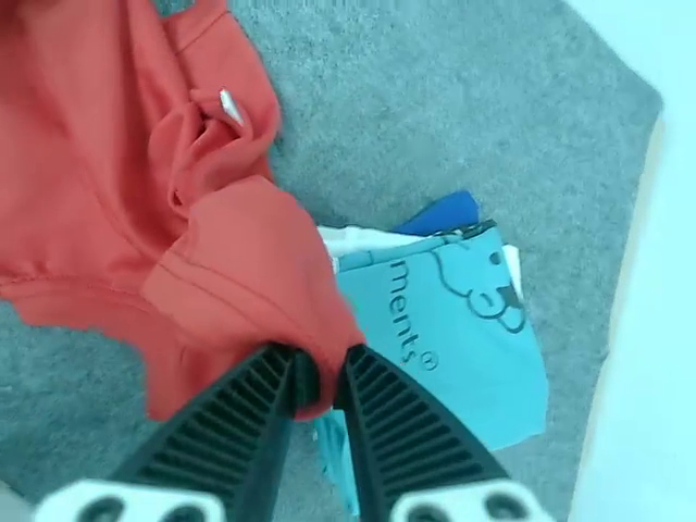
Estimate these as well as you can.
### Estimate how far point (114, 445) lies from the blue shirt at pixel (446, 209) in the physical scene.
271 mm.

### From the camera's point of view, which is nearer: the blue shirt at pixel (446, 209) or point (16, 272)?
Point (16, 272).

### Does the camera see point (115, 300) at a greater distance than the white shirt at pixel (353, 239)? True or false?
False.

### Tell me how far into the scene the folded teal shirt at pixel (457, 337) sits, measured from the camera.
319 mm.

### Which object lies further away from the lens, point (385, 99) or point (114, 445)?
Point (385, 99).

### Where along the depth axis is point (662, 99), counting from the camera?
545 mm.

